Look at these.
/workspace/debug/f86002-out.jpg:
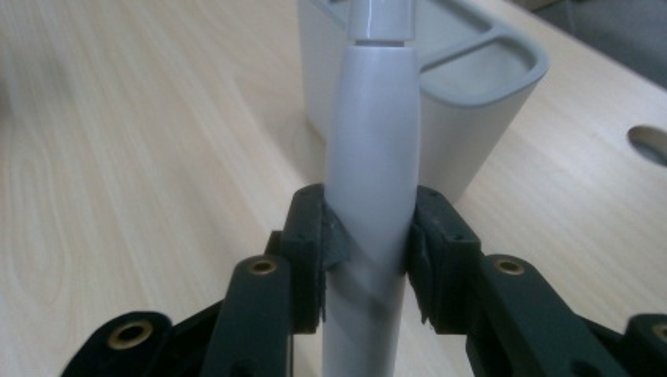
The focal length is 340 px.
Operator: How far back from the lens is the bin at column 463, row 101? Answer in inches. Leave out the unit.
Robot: 5.8
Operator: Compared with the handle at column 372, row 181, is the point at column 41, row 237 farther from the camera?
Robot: Yes.
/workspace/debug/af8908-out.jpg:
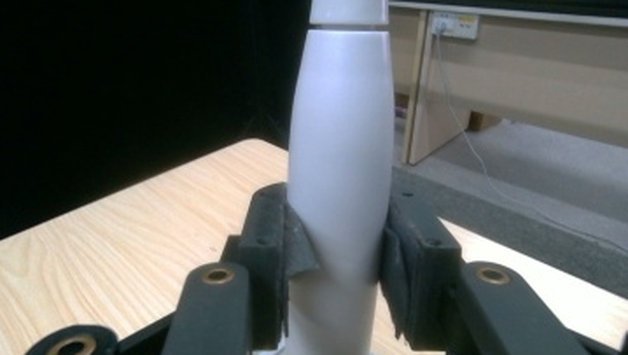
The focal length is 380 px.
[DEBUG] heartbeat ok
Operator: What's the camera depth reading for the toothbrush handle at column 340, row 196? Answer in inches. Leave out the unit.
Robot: 3.4
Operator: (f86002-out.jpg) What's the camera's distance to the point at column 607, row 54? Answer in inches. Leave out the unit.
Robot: 67.6
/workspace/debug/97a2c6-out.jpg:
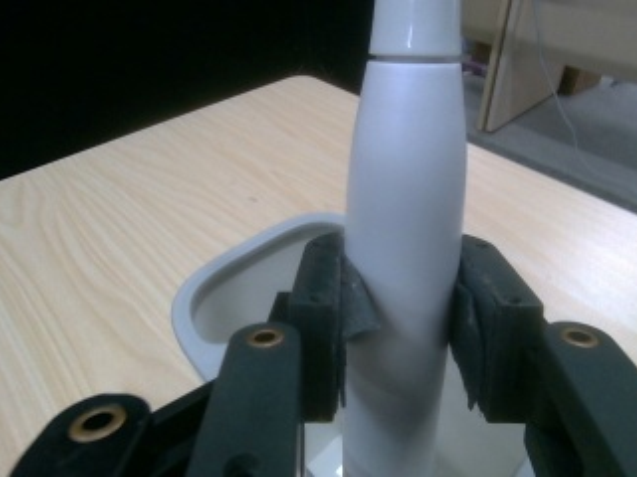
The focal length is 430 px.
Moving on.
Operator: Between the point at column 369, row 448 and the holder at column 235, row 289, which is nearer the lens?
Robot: point at column 369, row 448
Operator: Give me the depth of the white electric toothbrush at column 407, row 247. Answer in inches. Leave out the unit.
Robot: 3.3
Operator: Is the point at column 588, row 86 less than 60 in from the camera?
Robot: No.
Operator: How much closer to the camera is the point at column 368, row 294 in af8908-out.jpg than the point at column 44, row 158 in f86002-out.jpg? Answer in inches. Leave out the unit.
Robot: 6.5
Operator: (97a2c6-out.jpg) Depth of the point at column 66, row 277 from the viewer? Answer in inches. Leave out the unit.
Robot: 12.2
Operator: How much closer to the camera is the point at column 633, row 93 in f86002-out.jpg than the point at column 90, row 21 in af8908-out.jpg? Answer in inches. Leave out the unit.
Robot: 14.0
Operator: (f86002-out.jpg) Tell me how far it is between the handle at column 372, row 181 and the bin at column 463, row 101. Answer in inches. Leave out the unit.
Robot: 3.4
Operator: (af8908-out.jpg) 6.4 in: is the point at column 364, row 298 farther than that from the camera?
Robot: No.
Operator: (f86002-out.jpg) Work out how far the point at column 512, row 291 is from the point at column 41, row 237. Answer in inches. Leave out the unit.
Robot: 11.0
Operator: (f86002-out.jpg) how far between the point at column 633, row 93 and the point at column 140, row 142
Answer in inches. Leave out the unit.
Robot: 18.1
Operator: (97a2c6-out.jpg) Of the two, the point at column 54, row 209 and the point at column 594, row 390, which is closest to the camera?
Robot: point at column 594, row 390
